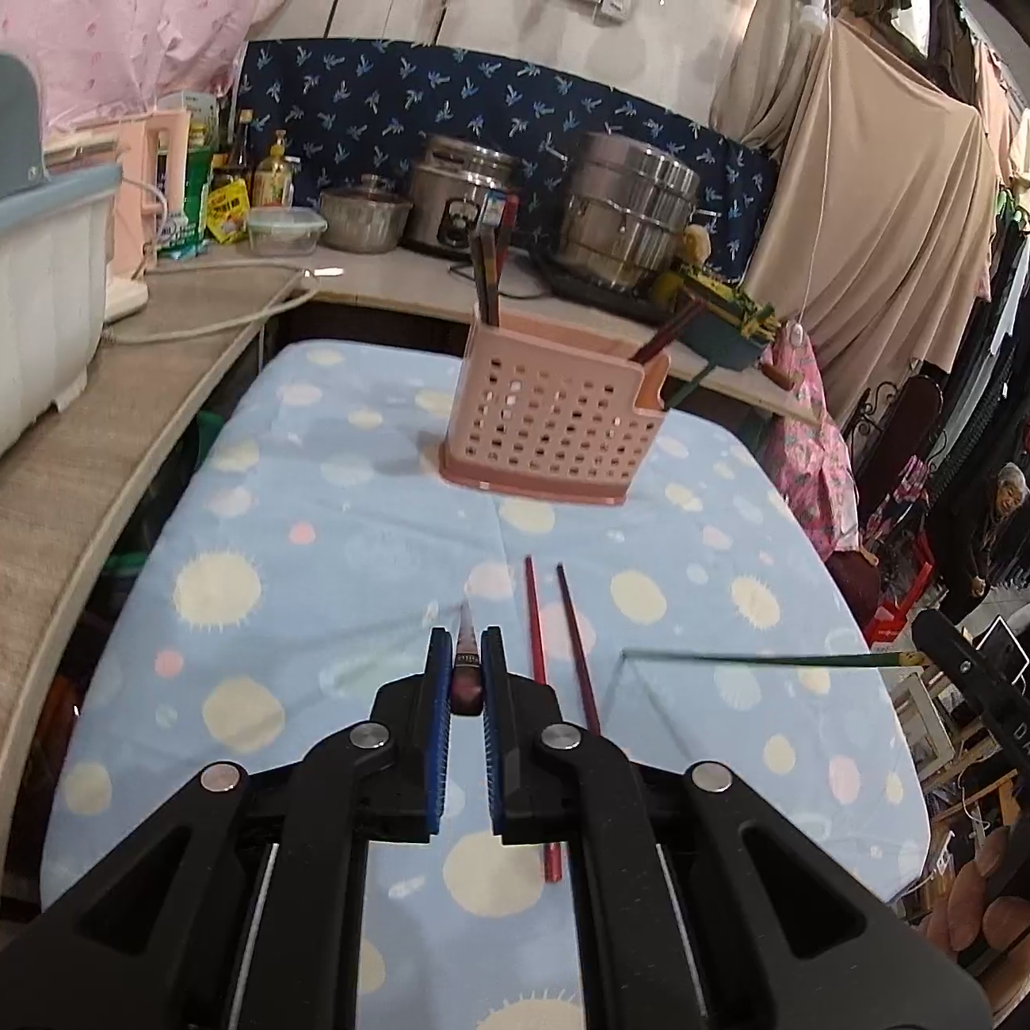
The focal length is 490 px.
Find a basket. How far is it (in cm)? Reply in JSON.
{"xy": [554, 416], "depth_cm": 38.7}
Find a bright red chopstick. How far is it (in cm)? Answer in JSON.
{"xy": [532, 595], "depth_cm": 35.2}
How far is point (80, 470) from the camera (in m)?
0.251
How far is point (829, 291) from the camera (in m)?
1.020
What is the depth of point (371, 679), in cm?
27.6
